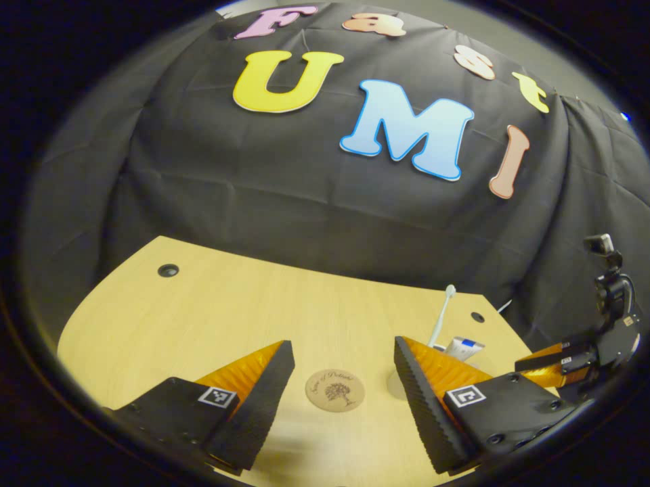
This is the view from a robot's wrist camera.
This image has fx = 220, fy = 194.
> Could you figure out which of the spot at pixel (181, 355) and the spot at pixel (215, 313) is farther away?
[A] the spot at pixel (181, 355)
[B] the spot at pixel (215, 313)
[B]
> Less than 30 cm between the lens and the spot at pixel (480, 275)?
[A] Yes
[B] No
[B]
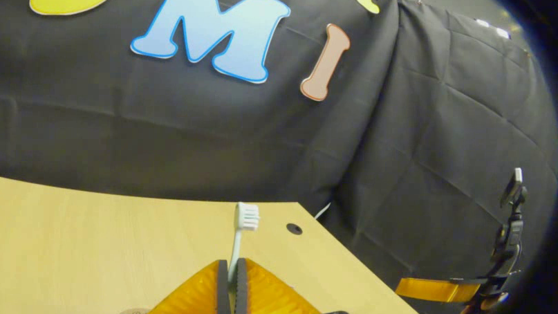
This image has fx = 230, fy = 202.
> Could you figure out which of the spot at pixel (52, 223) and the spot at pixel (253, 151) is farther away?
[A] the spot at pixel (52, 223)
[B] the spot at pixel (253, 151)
[B]
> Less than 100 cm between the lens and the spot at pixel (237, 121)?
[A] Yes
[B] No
[A]
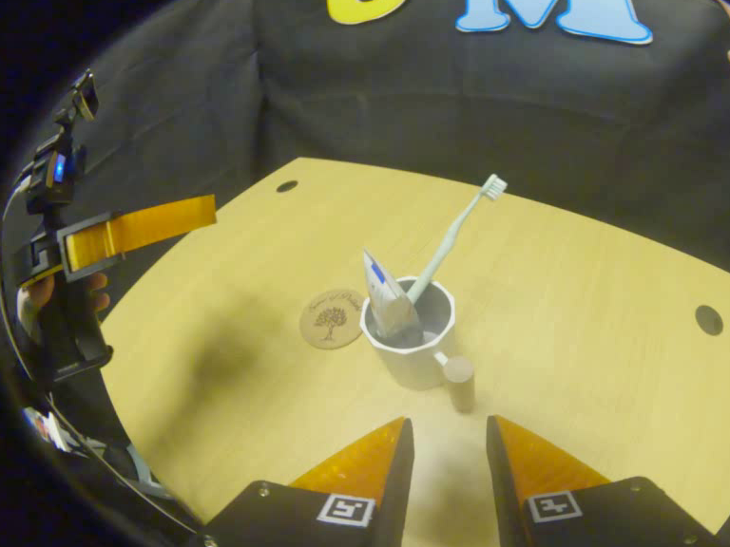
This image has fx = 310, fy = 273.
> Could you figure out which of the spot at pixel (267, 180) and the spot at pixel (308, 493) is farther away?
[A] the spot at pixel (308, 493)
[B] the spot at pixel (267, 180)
[B]
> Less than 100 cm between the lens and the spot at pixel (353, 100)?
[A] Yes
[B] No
[A]
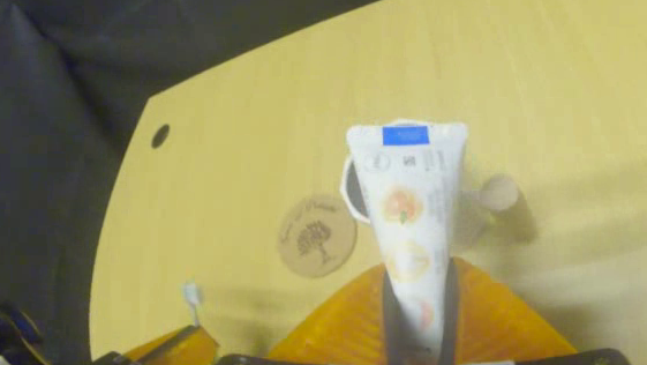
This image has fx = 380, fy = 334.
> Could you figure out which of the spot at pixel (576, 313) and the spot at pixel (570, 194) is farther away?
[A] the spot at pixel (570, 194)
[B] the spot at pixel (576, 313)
[A]
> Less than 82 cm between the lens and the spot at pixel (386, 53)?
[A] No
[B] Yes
[B]
